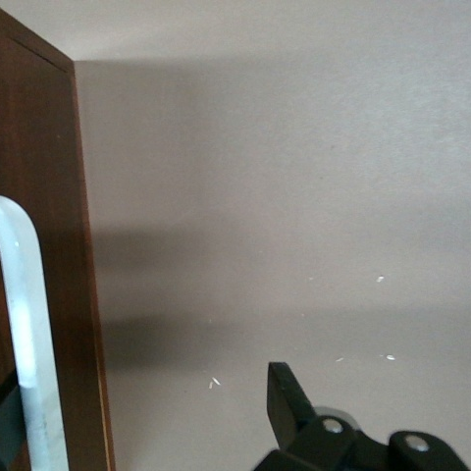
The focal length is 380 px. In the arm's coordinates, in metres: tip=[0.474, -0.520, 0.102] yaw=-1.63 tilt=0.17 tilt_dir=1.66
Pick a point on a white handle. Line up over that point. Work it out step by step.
White handle: pixel (10, 223)
Where the gripper would land: (192, 306)
Offset right in the image ≈ -0.033 m
Offset up in the image ≈ 0.073 m
Image right, in the arm's axes = (cos(yaw), sin(yaw)) = (cos(-1.63), sin(-1.63)) = (-0.059, -0.998)
Image up, in the arm's axes = (-sin(yaw), cos(yaw)) = (0.998, -0.059)
Move = offset right × image right + offset up × image up = -0.033 × (-0.059, -0.998) + 0.073 × (0.998, -0.059) = (0.075, 0.029) m
Target = tip + move = (0.474, -0.520) + (0.075, 0.029) = (0.549, -0.491) m
Distance to move = √(0.075² + 0.029²) = 0.080 m
Lined up before the move (within 0.02 m)? 0.080 ≥ 0.02, so no
